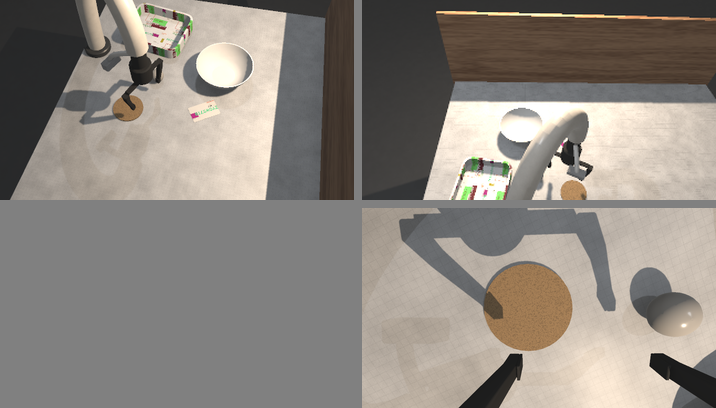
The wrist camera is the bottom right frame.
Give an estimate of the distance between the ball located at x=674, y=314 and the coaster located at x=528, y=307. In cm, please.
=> 13.2 cm
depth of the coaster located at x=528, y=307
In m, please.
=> 0.177 m
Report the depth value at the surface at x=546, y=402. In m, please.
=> 0.201 m
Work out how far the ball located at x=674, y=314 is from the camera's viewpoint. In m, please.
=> 0.145 m
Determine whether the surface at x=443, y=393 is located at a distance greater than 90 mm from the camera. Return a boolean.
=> true
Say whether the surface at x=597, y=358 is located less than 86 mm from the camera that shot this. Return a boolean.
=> false
